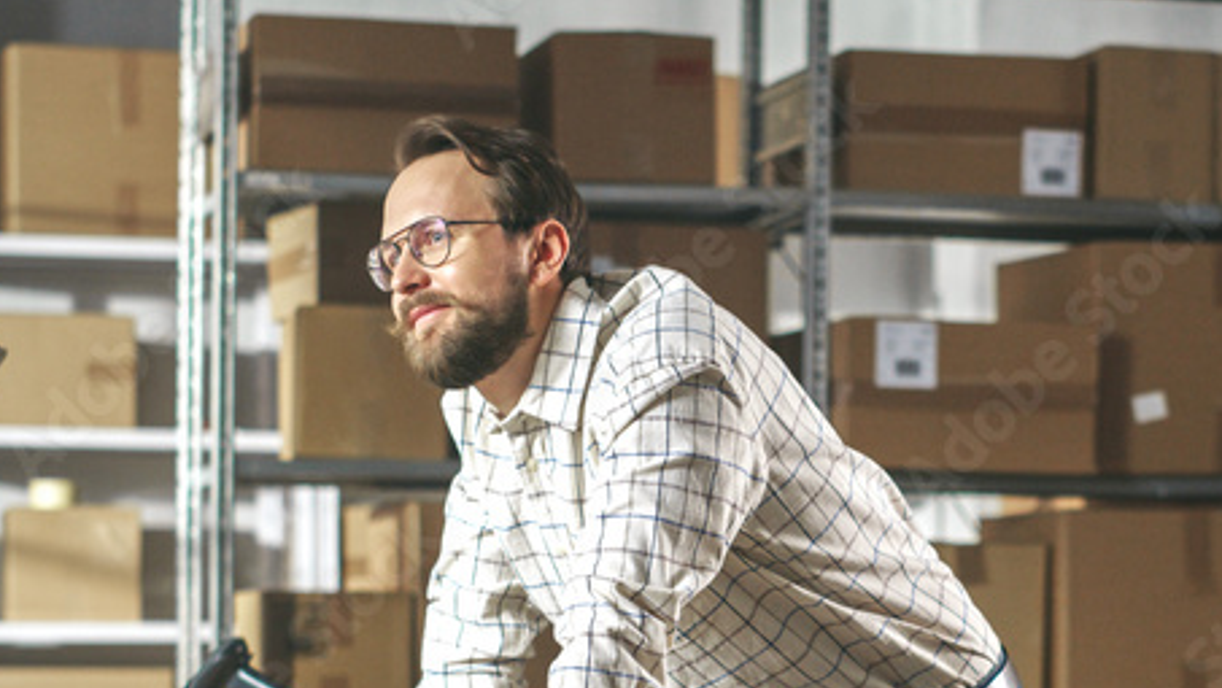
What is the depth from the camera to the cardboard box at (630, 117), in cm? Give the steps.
Edge pixels: (521, 105), (716, 105)
True span parallel to the image plane ~ 32.8 cm
Apparent span = 716 - 521 = 195 px
Focal length ~ 2490 px
Distance from the camera = focal length * true span / apparent span = 2490 * 32.8 / 195 = 418.8 cm
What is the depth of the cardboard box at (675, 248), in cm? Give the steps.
Edge pixels: (588, 226), (767, 294)
True span parallel to the image plane ~ 32.7 cm
Apparent span = sqrt((767 - 588)**2 + (294 - 226)**2) = 191 px
Distance from the camera = focal length * true span / apparent span = 2490 * 32.7 / 191 = 426.3 cm
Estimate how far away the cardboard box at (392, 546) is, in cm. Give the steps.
Edge pixels: (341, 543), (440, 543)
True span parallel to the image plane ~ 17.1 cm
Apparent span = 440 - 341 = 99 px
Distance from the camera = focal length * true span / apparent span = 2490 * 17.1 / 99 = 430.1 cm
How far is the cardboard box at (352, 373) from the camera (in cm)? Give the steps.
Edge pixels: (277, 393), (439, 393)
True span parallel to the image plane ~ 26.8 cm
Apparent span = 439 - 277 = 162 px
Distance from the camera = focal length * true span / apparent span = 2490 * 26.8 / 162 = 411.9 cm
